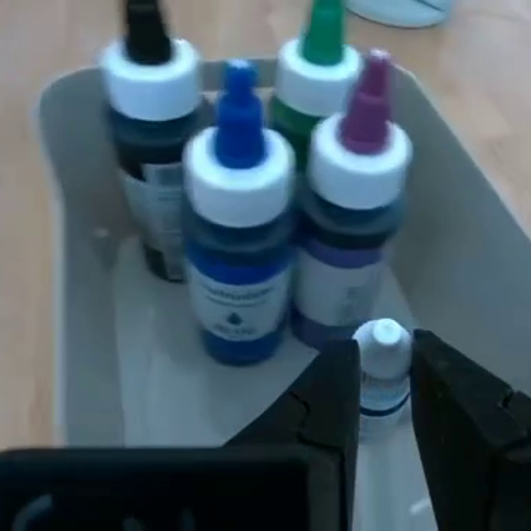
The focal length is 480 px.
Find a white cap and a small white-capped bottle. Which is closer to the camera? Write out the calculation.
White cap: pixel (152, 90), depth: about 14.2 cm
Small white-capped bottle: pixel (385, 341), depth: about 10.4 cm
Comparison: 10.4 < 14.2
Answer: small white-capped bottle
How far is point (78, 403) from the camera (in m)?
0.14
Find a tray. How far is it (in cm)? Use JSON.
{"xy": [146, 393], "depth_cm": 18.0}
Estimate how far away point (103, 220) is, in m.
0.20
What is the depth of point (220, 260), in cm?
13.6
